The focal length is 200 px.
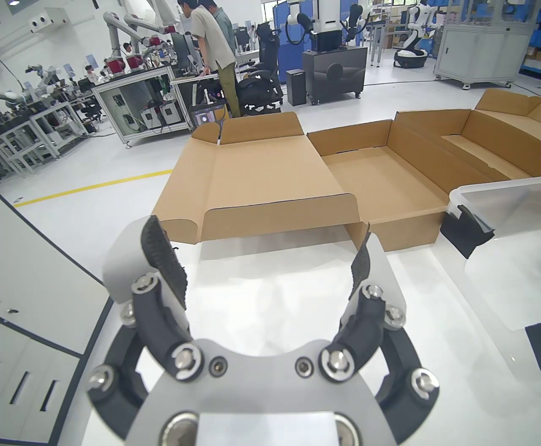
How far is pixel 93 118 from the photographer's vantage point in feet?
15.436

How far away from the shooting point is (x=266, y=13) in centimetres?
514.1

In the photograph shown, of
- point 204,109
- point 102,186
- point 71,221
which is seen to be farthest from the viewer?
point 204,109

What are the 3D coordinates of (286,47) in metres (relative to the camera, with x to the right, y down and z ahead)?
(0.423, -3.294, 3.576)

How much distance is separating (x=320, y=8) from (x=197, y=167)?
12.150ft

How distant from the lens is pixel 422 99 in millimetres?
2700

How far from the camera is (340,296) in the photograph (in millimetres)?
257

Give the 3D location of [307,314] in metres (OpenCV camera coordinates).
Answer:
(0.055, 0.109, 0.248)

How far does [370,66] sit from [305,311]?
6.304 m

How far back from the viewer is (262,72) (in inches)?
101.67

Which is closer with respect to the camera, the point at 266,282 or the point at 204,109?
the point at 266,282

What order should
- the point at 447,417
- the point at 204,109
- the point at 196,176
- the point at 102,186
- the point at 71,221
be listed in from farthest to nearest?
the point at 204,109 > the point at 102,186 > the point at 71,221 > the point at 196,176 > the point at 447,417

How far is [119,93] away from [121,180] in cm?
142.9

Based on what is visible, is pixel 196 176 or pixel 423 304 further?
pixel 196 176

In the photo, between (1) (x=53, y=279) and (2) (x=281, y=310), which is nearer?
(2) (x=281, y=310)

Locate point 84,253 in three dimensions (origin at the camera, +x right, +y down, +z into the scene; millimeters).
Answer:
(-1325, 202, 1432)

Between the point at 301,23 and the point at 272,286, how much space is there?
362.1 centimetres

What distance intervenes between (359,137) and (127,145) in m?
3.422

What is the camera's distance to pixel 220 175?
36.3 cm

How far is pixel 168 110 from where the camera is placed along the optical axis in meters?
2.832

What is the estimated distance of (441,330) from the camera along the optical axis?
0.692ft

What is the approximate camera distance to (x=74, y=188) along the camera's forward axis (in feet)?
7.370

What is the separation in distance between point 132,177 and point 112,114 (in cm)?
132.2
